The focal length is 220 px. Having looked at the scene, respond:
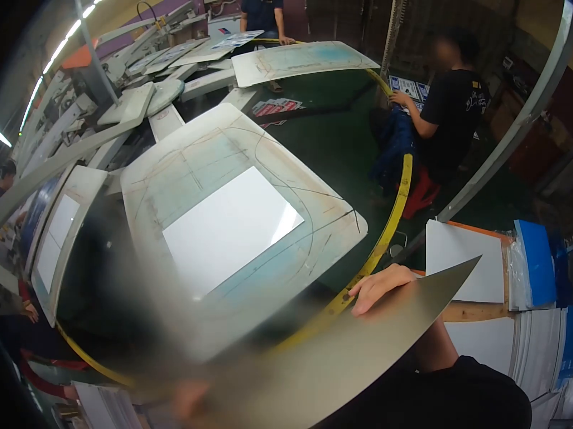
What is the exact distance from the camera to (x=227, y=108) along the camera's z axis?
87.0 cm

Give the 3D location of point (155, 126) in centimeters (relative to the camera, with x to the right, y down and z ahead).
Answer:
(-70.6, -45.9, 94.6)

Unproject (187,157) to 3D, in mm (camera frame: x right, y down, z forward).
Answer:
(-376, -211, 745)

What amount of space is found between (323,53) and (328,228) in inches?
48.13

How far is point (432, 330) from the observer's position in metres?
0.231

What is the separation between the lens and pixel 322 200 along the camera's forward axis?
23.35 inches

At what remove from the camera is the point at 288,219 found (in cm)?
57.7

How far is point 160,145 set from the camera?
83.4 cm

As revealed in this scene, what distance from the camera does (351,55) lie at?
110.5cm

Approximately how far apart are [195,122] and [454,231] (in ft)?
3.643

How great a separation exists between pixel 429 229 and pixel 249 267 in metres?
0.570

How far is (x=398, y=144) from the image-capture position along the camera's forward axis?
3.135 ft

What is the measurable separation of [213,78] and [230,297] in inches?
49.49

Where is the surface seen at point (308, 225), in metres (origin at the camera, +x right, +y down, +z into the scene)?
(0.055, 0.028, 0.555)

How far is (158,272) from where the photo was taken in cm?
50.7

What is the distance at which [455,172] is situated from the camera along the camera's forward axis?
49.79 inches

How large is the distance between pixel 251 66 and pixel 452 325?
1.573 m
